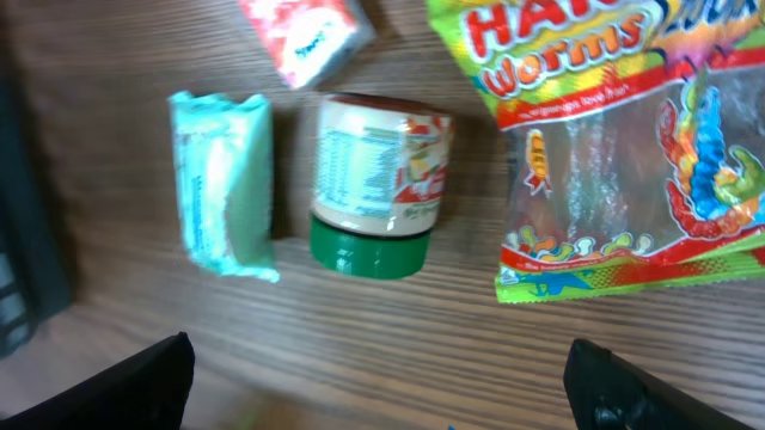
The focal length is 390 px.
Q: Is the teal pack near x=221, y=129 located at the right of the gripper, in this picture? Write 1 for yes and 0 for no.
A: 0
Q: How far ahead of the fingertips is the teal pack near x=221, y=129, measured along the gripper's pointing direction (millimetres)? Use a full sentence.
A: Along the gripper's pointing direction, the teal pack near x=221, y=129 lies ahead of the fingertips by 160 millimetres.
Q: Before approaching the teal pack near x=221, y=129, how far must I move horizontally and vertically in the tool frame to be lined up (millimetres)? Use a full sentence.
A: To center the teal pack near x=221, y=129 on the tool axis, the gripper moves 96 millimetres to the left and 21 millimetres up.
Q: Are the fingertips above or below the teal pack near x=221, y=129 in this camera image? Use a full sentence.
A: The fingertips appear below the teal pack near x=221, y=129 in the camera image.
